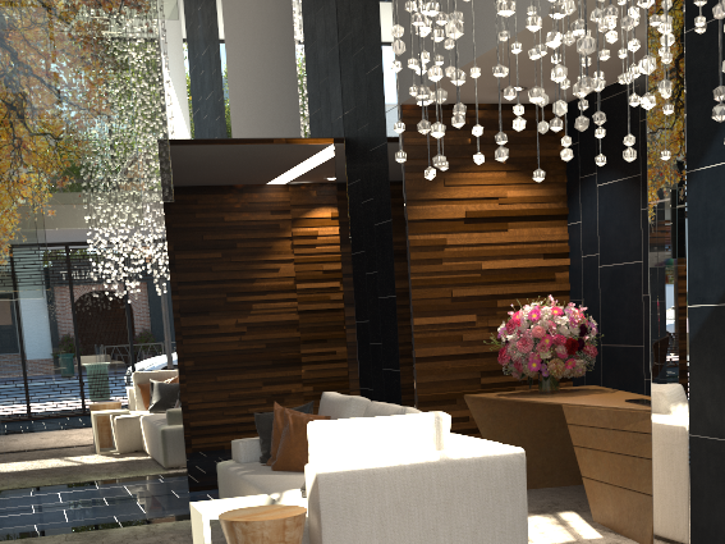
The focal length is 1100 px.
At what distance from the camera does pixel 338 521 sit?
486 cm

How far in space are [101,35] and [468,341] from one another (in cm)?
331

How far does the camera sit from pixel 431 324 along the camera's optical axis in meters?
8.19

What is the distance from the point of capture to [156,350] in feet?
29.3

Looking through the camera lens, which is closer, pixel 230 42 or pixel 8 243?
pixel 8 243

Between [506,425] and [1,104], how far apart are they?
4.10 m

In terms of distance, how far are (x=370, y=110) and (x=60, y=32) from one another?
7.54 ft

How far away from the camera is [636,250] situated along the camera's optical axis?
25.1ft

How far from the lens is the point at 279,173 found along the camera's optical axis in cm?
1152

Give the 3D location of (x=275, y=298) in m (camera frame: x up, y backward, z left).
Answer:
(-0.31, -12.26, 0.95)

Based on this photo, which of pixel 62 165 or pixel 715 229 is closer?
pixel 715 229

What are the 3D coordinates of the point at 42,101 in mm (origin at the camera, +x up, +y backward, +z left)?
(1114, -7923, 2168)

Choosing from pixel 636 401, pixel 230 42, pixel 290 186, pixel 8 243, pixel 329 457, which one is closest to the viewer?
pixel 329 457

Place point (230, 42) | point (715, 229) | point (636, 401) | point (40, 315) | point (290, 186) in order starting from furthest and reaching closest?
point (290, 186), point (230, 42), point (40, 315), point (636, 401), point (715, 229)

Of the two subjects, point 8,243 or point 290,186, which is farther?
point 290,186

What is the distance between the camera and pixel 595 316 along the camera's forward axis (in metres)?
8.18

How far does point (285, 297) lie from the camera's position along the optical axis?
40.3 ft

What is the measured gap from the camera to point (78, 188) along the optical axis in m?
7.95

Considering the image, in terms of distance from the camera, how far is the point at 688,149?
15.9ft

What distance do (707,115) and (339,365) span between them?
8066 mm

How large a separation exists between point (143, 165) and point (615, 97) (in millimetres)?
3291

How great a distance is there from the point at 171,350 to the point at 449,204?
2528mm

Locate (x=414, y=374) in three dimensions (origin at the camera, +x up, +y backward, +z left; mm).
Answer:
(-749, -8152, -386)
